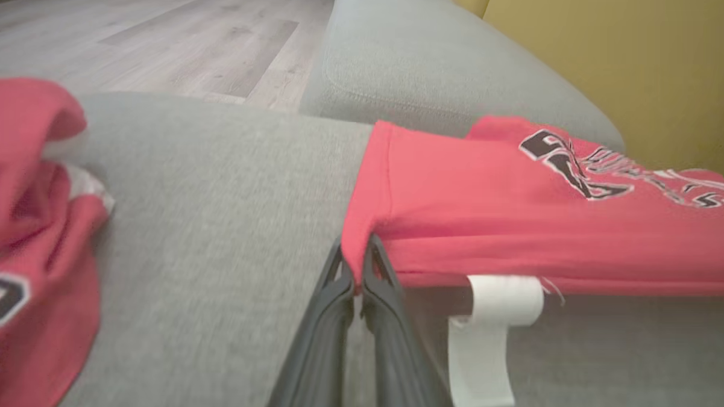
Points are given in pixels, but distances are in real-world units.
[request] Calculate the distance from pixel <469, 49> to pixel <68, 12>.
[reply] roughly 2052 millimeters
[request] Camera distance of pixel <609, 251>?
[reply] roughly 125 millimeters
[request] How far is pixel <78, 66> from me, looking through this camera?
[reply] roughly 1024 millimeters
